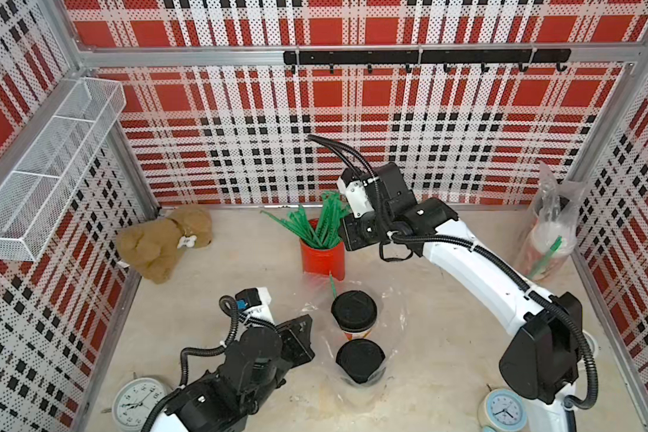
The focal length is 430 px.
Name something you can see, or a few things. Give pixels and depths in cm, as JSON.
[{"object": "brown teddy bear", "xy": [193, 225], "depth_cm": 105.3}]
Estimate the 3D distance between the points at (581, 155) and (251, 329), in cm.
99.0
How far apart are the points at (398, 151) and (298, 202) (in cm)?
32.9
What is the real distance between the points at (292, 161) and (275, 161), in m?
0.05
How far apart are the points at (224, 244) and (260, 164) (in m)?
0.24
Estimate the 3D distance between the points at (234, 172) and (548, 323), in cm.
89.4
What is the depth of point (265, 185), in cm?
123.8
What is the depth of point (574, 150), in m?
1.12
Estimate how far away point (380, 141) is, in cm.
112.4
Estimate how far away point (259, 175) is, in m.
1.21
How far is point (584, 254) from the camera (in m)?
1.18
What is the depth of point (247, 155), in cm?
114.8
